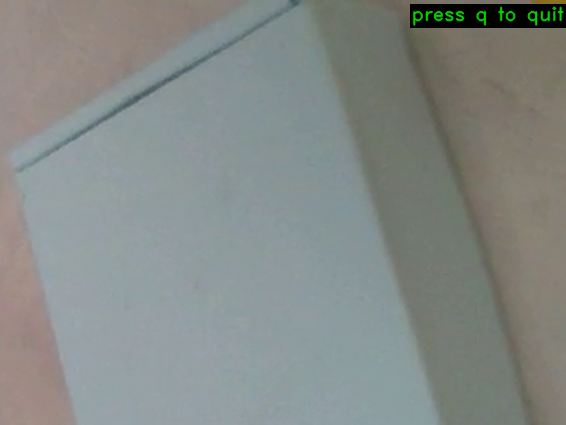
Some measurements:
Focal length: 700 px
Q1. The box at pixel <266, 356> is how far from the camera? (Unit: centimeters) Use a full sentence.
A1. Seen from the camera, the box at pixel <266, 356> lies at a depth of 14.6 centimeters.

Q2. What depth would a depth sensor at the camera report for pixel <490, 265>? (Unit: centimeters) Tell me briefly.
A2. The camera depth at pixel <490, 265> is 16.5 centimeters.

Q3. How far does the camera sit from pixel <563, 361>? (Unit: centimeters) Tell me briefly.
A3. The picture puts pixel <563, 361> at a depth of 15.7 centimeters.

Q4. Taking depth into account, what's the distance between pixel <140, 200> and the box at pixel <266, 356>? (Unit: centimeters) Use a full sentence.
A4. Taking depth into account, pixel <140, 200> and the box at pixel <266, 356> are 4.8 centimeters apart.

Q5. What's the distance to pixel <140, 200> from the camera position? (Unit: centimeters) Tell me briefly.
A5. The camera depth at pixel <140, 200> is 16.3 centimeters.

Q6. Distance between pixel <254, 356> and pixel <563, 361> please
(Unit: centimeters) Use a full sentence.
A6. The vector from pixel <254, 356> to pixel <563, 361> has a length of 6.6 centimeters.

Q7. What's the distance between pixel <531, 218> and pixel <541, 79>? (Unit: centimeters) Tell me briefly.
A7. Between pixel <531, 218> and pixel <541, 79>, the distance is 2.9 centimeters.

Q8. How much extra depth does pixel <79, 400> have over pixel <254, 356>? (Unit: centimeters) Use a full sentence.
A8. With pixel <254, 356> set to zero depth, pixel <79, 400> sits at 3.0 centimeters.

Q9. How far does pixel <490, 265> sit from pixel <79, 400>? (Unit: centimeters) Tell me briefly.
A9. Between pixel <79, 400> and pixel <490, 265>, the distance is 10.7 centimeters.

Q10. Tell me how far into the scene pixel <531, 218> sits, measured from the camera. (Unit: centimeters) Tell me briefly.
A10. Pixel <531, 218> lies at roughly 16.0 centimeters from the camera.

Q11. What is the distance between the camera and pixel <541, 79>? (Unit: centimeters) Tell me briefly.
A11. The camera is separated from pixel <541, 79> by 15.7 centimeters.

